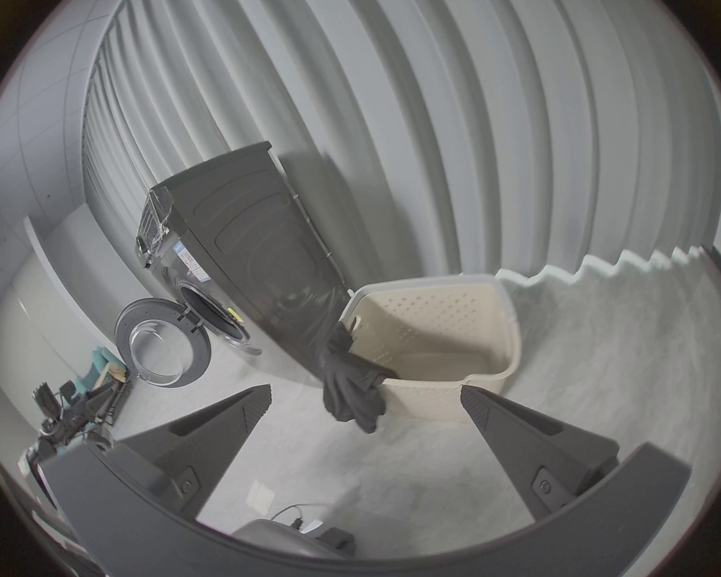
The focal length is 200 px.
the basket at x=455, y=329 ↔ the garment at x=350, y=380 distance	36.2 cm
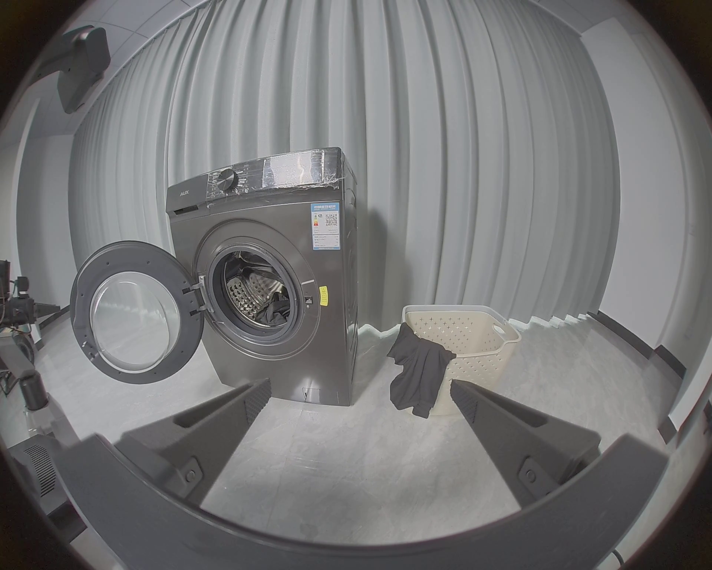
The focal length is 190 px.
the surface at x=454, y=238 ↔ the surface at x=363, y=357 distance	80.3 cm
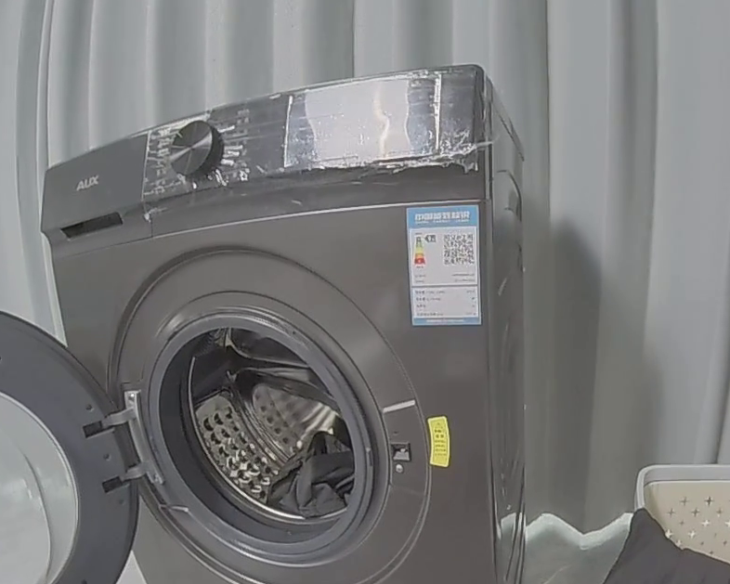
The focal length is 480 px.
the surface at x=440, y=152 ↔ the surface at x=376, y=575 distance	48.4 cm
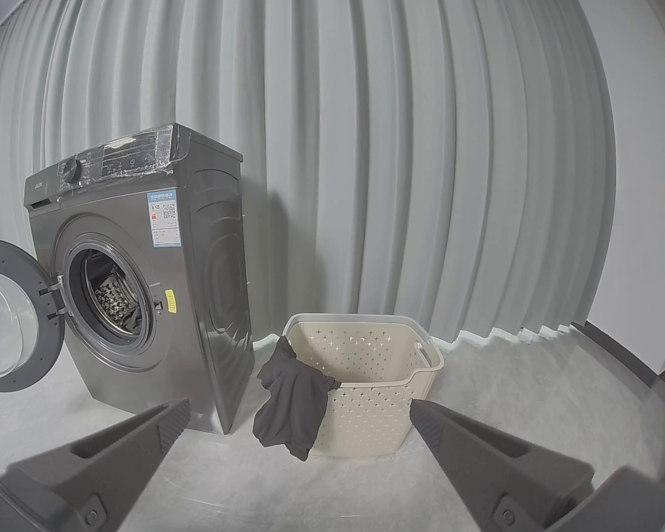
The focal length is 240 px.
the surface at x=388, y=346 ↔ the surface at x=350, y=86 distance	95.4 cm
